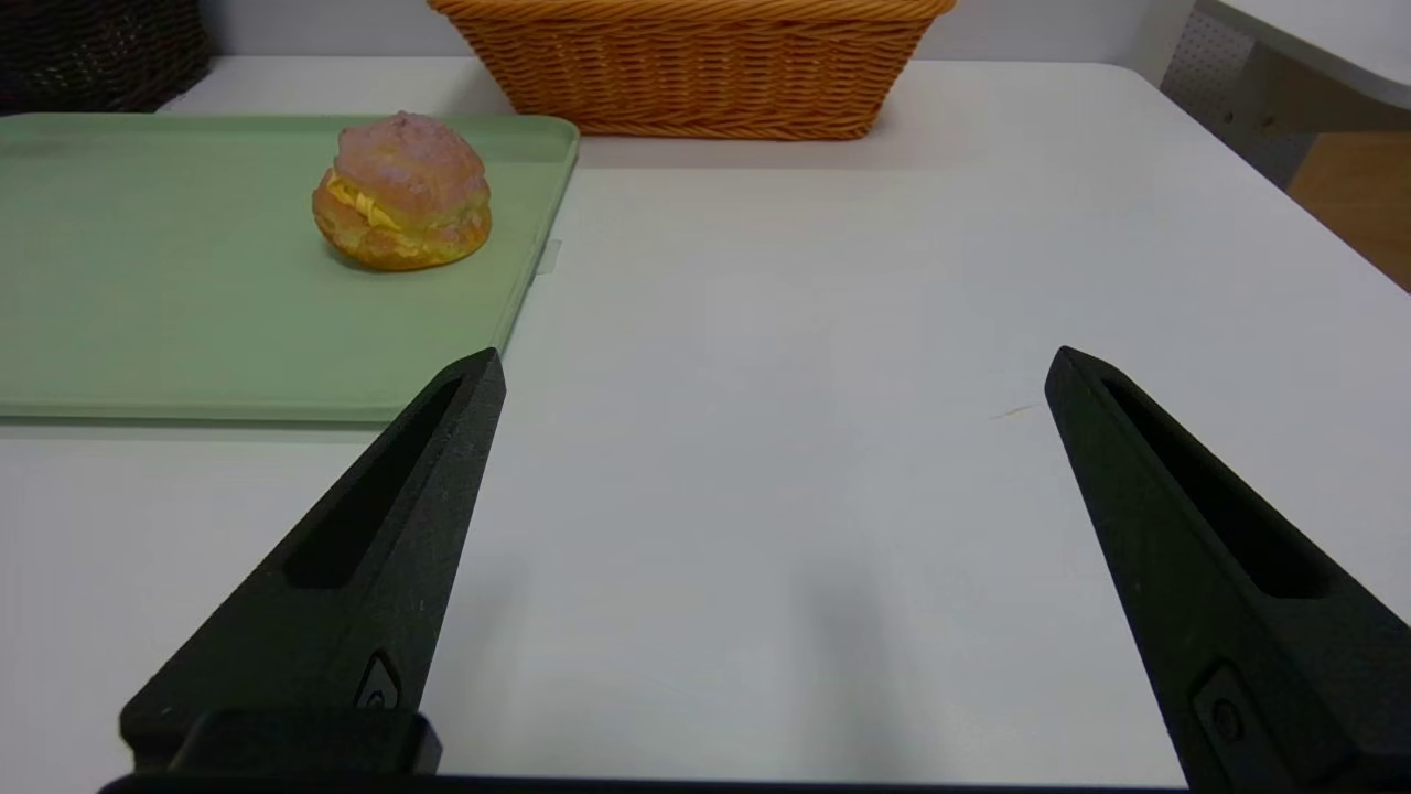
Toward the green tray at pixel (189, 312), the round bun must move in the image in this vertical direction: down.
Compared with the green tray at pixel (189, 312), the round bun sits to the right in the photo.
